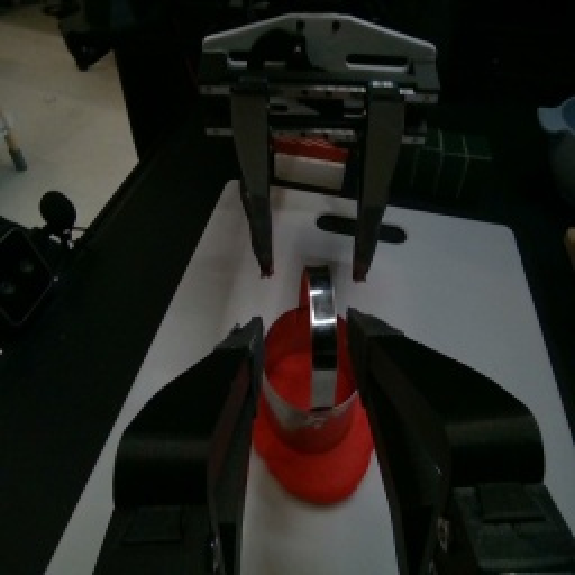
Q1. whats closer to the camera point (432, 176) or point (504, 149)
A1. Point (432, 176).

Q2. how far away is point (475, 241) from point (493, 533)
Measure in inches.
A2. roughly 12.6 inches

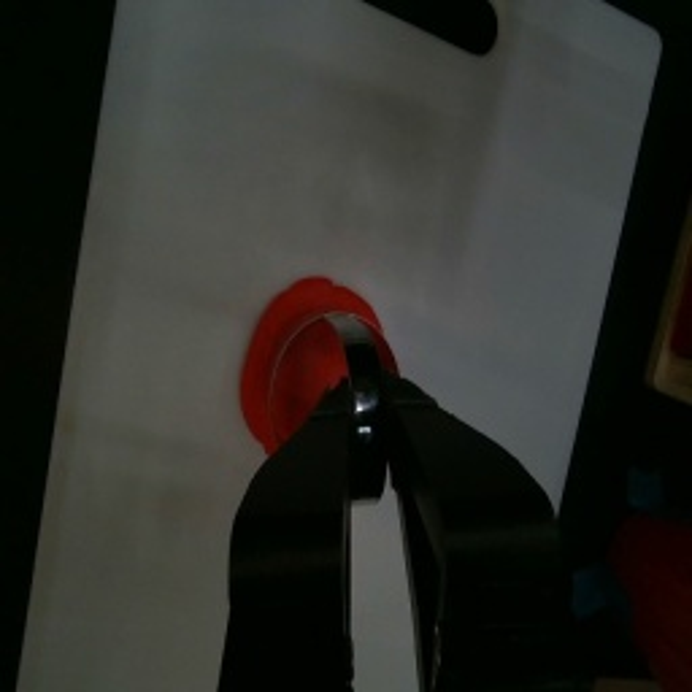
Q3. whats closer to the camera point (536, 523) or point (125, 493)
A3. Point (536, 523).

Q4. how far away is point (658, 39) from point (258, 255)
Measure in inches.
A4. roughly 10.2 inches

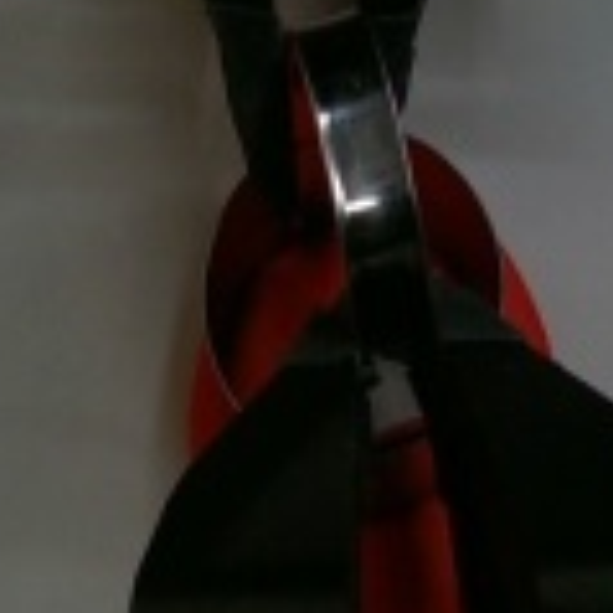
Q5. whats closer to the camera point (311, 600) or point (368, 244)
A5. Point (311, 600).

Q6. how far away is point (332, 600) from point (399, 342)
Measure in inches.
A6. roughly 2.3 inches

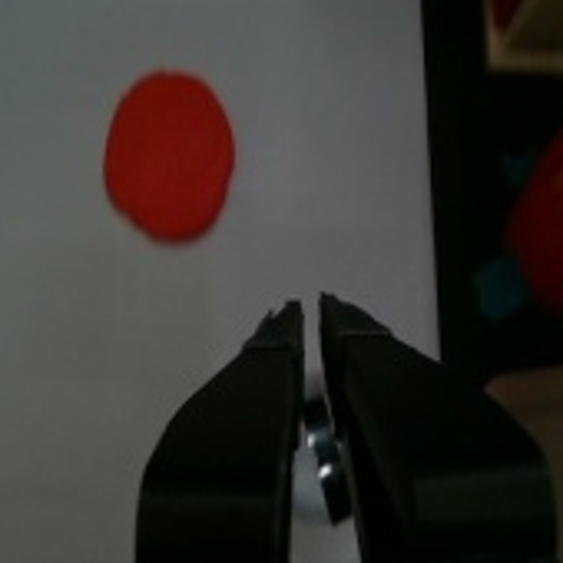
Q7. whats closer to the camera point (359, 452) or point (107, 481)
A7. Point (359, 452).

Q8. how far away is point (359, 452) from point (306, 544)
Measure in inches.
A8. roughly 7.2 inches

